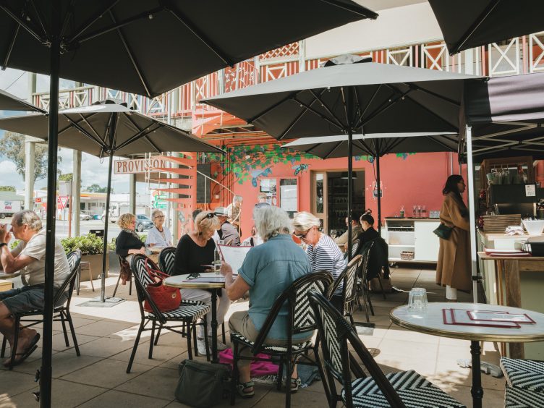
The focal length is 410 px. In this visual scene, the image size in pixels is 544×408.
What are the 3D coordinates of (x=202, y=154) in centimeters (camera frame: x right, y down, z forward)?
(-208, -147, 1219)

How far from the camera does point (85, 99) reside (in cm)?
1159

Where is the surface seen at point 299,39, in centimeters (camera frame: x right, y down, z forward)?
(19, -118, 294)

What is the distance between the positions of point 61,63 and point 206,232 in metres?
1.98

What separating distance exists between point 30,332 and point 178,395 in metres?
1.84

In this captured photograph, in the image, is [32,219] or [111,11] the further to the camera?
[32,219]

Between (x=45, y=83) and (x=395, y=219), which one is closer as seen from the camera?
(x=395, y=219)

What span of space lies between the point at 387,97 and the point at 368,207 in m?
5.70

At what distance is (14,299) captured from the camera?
366 cm

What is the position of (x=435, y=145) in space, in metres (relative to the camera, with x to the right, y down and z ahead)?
(2.88, -1.04, 7.24)

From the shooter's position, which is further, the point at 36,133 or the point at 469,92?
the point at 36,133

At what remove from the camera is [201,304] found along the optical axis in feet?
12.8

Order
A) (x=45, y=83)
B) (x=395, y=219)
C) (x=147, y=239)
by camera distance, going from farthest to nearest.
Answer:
(x=45, y=83), (x=395, y=219), (x=147, y=239)

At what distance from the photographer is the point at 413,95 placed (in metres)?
4.24

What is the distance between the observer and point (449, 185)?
584 centimetres

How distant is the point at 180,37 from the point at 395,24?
32.7 feet

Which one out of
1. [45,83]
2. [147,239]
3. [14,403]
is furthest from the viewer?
[45,83]

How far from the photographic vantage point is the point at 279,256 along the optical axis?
8.99 ft

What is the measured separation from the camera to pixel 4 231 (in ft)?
12.4

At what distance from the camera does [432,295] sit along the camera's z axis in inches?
256

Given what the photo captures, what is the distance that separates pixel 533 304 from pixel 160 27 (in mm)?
3647

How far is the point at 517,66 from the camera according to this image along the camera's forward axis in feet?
24.9

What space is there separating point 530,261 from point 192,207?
30.4 feet
